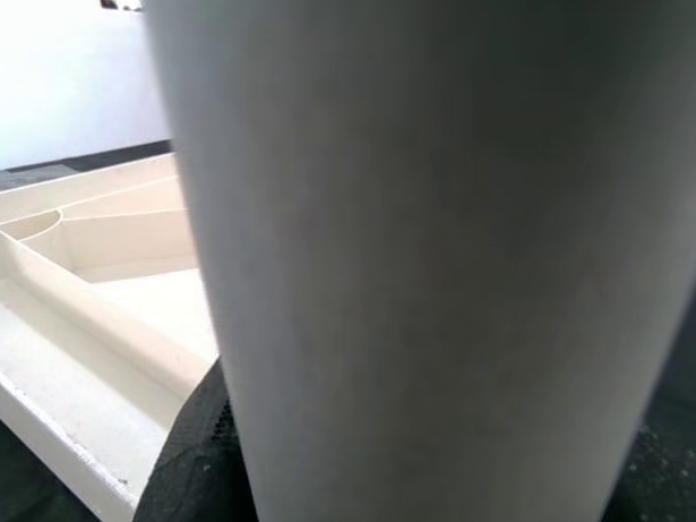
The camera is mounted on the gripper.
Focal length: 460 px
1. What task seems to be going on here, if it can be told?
Unclear, as a close object blocks the view
2. So how far is pixel (555, 107) from the spot at pixel (437, 264)? Roughly is fine.
Around 19 mm
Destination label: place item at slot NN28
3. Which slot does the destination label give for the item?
The label gives slot NN28.
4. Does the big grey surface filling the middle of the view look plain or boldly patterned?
It looks plain, with only soft, blurry shading.
5. From where this photo was taken, how far away is pixel (358, 173)? Roughly is fine.
Around 48 mm
6. How much distance separates the camera from the spot at pixel (437, 264)? Roughly is fine.
Around 49 mm
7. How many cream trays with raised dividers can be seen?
There is one cream tray with raised dividers.
